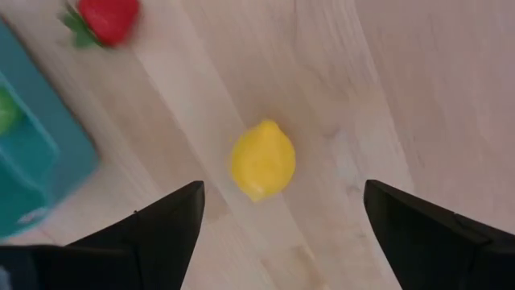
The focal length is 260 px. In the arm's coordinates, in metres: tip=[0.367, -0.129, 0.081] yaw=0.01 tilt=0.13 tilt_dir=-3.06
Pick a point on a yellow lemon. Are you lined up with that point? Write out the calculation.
Yellow lemon: at (263, 151)
Going straight down, the gripper lands at: (287, 141)
Offset right in the image ≈ -0.014 m
Offset up in the image ≈ -0.004 m
Image right, in the arm's axes = (cos(yaw), sin(yaw)) = (cos(0.01), sin(0.01)) = (1.000, 0.010)
Image up, in the arm's axes = (-sin(yaw), cos(yaw)) = (-0.010, 1.000)
Move = offset right × image right + offset up × image up = -0.014 × (1.000, 0.010) + (-0.004) × (-0.010, 1.000) = (-0.014, -0.004) m
New position = tip + move = (0.367, -0.129) + (-0.014, -0.004) = (0.353, -0.133) m
Length of the move = √((-0.014)² + (-0.004)²) = 0.015 m
Lined up (within 0.02 m)? 0.015 < 0.02, so yes
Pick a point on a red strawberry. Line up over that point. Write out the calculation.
Red strawberry: at (102, 23)
Going straight down, the gripper lands at: (287, 141)
Offset right in the image ≈ -0.110 m
Offset up in the image ≈ 0.068 m
Image right, in the arm's axes = (cos(yaw), sin(yaw)) = (cos(0.01), sin(0.01)) = (1.000, 0.010)
Image up, in the arm's axes = (-sin(yaw), cos(yaw)) = (-0.010, 1.000)
Move = offset right × image right + offset up × image up = -0.110 × (1.000, 0.010) + 0.068 × (-0.010, 1.000) = (-0.111, 0.067) m
New position = tip + move = (0.367, -0.129) + (-0.111, 0.067) = (0.256, -0.062) m
Length of the move = √((-0.111)² + 0.067²) = 0.130 m
Lined up before the move (within 0.02 m)? 0.130 ≥ 0.02, so no
